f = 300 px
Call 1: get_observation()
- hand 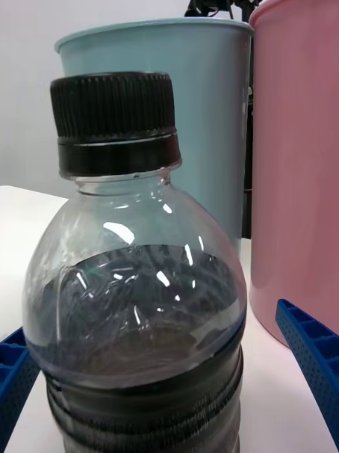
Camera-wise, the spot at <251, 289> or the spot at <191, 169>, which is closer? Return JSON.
{"value": "spot at <191, 169>"}
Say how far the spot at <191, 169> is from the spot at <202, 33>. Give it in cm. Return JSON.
{"value_cm": 8.6}
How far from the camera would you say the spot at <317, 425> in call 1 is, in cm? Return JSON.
{"value_cm": 16.5}
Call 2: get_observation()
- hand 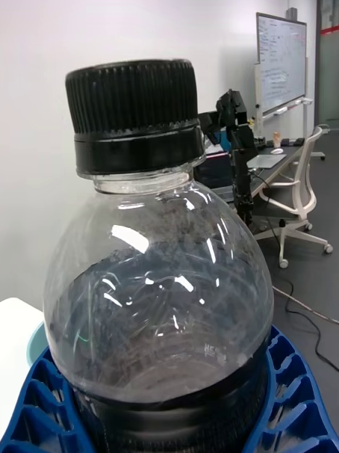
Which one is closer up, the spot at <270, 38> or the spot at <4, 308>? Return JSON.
{"value": "spot at <4, 308>"}
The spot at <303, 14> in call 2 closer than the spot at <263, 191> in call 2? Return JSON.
{"value": false}
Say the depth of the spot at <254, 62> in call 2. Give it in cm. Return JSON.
{"value_cm": 337.3}
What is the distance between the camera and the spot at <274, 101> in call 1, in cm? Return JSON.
{"value_cm": 17.1}
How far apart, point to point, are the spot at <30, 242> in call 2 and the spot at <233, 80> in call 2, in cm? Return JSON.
{"value_cm": 257.5}
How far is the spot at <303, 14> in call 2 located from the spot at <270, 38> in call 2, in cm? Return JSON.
{"value_cm": 238.2}
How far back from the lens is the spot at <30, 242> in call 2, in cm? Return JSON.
{"value_cm": 152.2}
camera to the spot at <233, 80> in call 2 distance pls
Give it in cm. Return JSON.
{"value_cm": 300.8}
